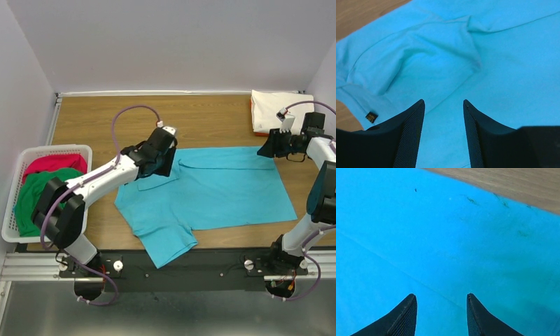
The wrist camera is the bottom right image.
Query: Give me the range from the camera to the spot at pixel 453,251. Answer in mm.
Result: That's 228 mm.
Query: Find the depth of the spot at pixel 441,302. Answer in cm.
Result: I'd say 23.4 cm.
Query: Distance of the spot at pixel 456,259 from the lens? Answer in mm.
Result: Depth: 227 mm.
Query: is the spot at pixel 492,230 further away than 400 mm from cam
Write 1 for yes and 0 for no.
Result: 0
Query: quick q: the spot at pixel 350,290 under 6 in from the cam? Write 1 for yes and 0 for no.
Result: 0
